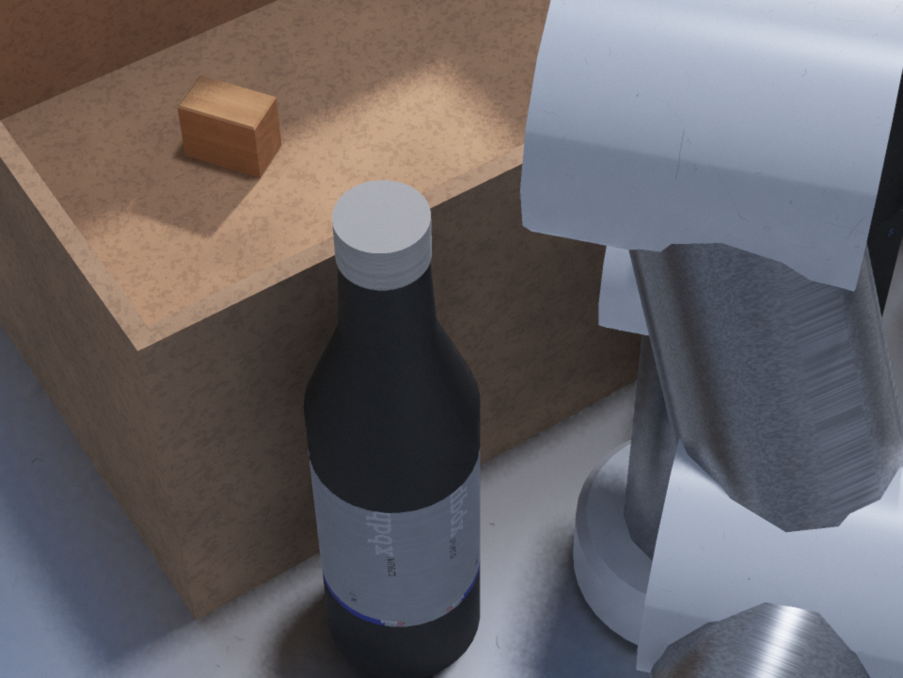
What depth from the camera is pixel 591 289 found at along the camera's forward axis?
30.74 inches

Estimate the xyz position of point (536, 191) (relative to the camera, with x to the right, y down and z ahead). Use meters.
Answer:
(0.018, -0.031, 0.423)

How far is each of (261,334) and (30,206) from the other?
0.095 metres

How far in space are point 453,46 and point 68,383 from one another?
0.955 feet

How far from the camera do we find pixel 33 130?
3.101 ft

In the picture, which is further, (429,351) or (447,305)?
(447,305)

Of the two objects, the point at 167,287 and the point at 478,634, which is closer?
the point at 478,634

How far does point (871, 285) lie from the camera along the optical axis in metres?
0.444

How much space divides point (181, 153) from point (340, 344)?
0.321 meters

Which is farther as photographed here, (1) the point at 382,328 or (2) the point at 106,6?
(2) the point at 106,6

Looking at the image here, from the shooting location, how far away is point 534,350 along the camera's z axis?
0.788m

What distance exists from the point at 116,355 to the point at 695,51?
0.327 metres

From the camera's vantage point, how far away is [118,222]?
90.8 centimetres

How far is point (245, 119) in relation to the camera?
90.2cm

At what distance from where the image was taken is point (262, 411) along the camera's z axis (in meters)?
0.710

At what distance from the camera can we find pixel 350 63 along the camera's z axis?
972 millimetres

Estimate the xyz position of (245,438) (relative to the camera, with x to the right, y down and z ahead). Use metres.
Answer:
(-0.074, 0.036, 0.715)

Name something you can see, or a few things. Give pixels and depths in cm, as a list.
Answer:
- block (229, 126): 90.3 cm
